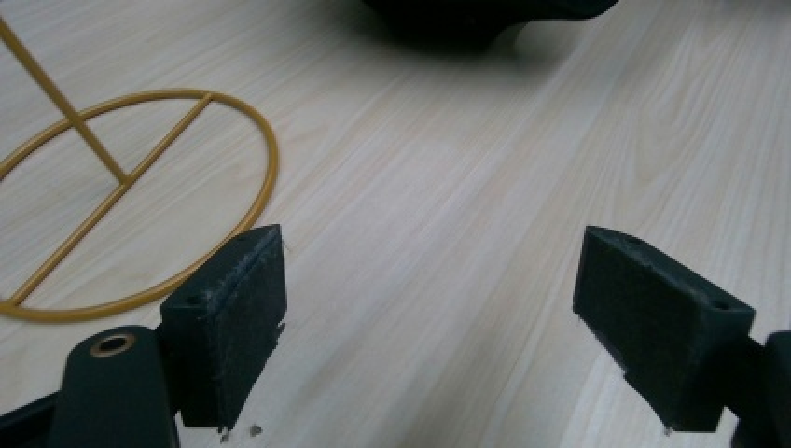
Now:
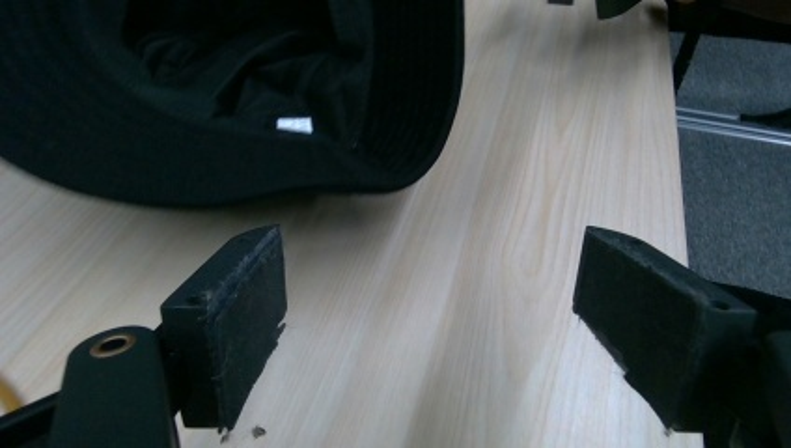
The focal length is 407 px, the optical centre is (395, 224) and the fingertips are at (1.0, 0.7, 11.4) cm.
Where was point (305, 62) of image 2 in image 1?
out of view
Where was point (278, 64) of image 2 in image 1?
out of view
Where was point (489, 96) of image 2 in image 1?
[646, 4]
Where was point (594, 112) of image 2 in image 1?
[741, 34]
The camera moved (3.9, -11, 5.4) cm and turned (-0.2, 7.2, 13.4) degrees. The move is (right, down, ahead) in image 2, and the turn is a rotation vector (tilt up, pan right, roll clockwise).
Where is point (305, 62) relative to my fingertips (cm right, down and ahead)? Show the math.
Match in image 1: out of view, so can't triangulate
Estimated depth ≈ 28.7 cm
Right of the camera = (x - centre x) · depth / focal length = (305 - 395) · 28.7 / 407 = -6.3 cm
Down from the camera = (y - centre y) · depth / focal length = (62 - 224) · 28.7 / 407 = -11.4 cm
From the fingertips = (right, down, depth) - fingertips = (-6.3, -11.4, 28.7) - (1.0, 0.7, 11.4) = (-7.3, -12.1, 17.3) cm
Would the fingertips close on that exact spot? no
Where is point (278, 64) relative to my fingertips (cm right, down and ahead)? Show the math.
Match in image 1: out of view, so can't triangulate
Estimated depth ≈ 29.1 cm
Right of the camera = (x - centre x) · depth / focal length = (278 - 395) · 29.1 / 407 = -8.4 cm
Down from the camera = (y - centre y) · depth / focal length = (64 - 224) · 29.1 / 407 = -11.4 cm
From the fingertips = (right, down, depth) - fingertips = (-8.4, -11.4, 29.1) - (1.0, 0.7, 11.4) = (-9.4, -12.1, 17.7) cm
Would the fingertips close on that exact spot? no
